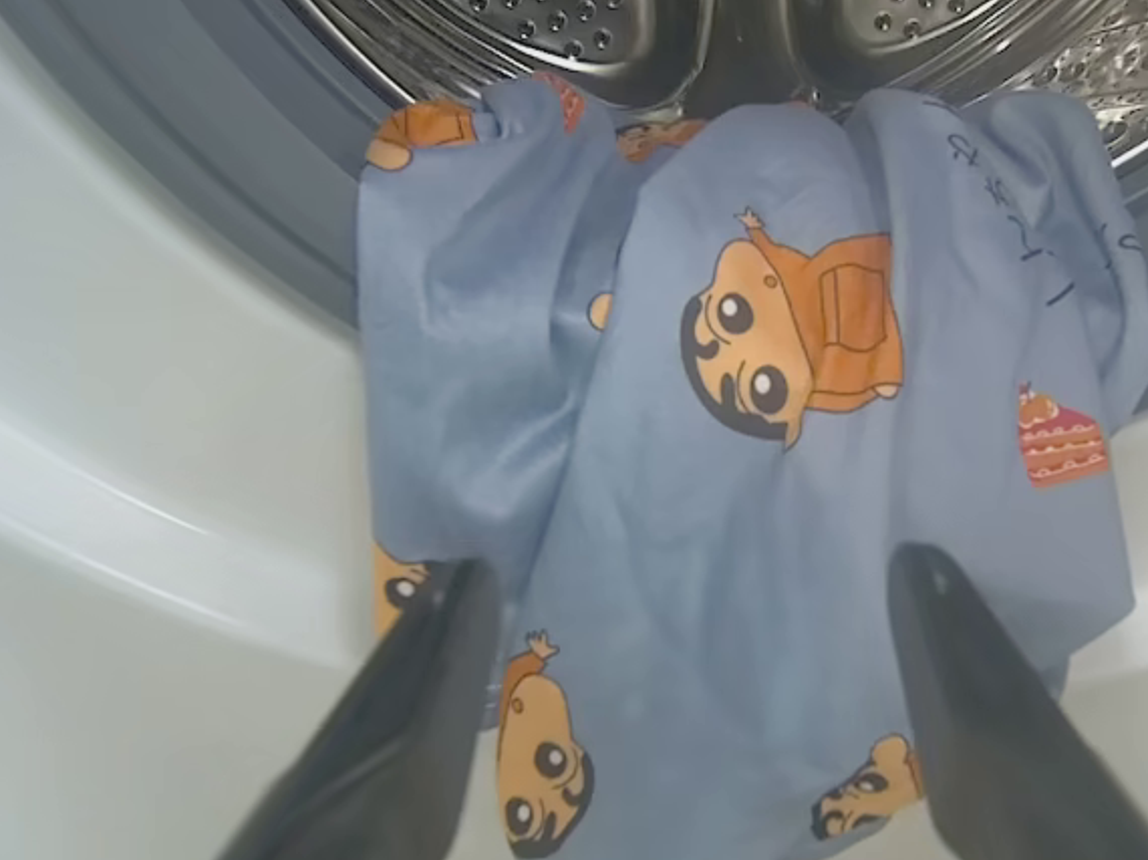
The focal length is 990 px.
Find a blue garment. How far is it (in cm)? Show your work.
Location: (858, 369)
Edge pixels: (375, 530), (1115, 510)
Span in the image = √((1115 - 375)² + (530 - 510)²) = 740 px
Actual span ≈ 14.1 cm
Depth = focal length · actual span / span in the image = 990 · 14.1 / 740 = 18.9 cm
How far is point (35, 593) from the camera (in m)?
0.201
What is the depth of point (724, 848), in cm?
18.5
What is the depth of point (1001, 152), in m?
0.218
